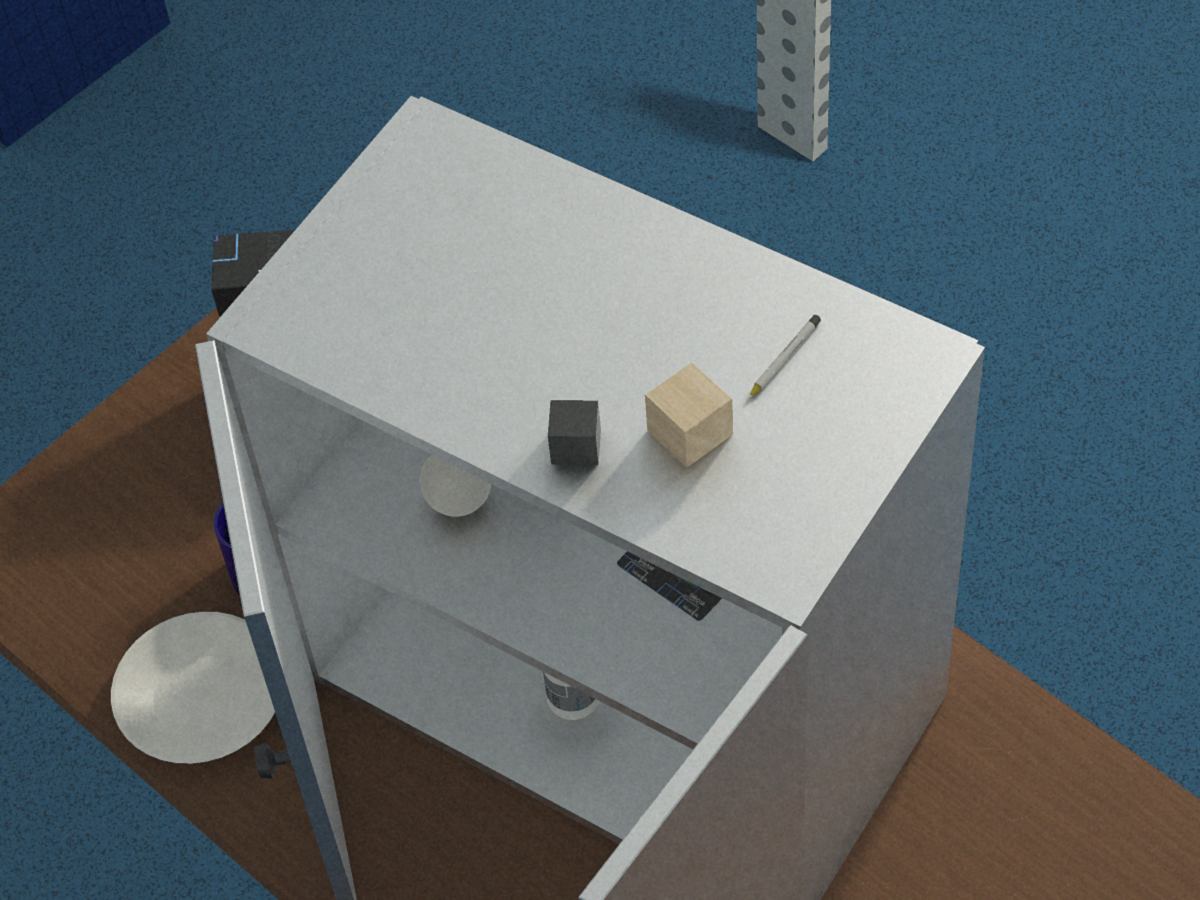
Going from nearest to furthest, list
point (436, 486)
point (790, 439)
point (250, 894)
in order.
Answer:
1. point (790, 439)
2. point (436, 486)
3. point (250, 894)

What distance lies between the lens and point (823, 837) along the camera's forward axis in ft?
6.760

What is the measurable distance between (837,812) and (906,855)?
0.136 metres

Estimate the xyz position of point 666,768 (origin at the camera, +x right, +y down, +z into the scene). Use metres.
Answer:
(0.057, 0.272, 2.214)

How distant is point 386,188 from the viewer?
195.9cm

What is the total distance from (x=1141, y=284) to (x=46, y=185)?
161.3cm

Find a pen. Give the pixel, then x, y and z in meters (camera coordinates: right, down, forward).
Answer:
[785, 354], at (0.132, -0.068, 1.841)

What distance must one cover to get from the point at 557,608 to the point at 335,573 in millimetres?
279

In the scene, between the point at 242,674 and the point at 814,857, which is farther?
the point at 242,674

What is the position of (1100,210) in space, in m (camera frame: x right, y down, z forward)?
(0.721, -0.345, 3.736)

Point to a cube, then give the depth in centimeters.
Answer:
(689, 414), 177.2 centimeters

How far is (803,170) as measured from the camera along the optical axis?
3.810 metres

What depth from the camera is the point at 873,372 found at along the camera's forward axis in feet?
6.024

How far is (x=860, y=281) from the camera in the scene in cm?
368.7

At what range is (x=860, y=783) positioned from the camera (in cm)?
209.7

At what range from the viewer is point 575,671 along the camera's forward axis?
6.536 feet

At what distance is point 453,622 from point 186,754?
347 mm

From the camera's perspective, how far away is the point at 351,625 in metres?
2.301

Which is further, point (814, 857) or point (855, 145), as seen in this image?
point (855, 145)
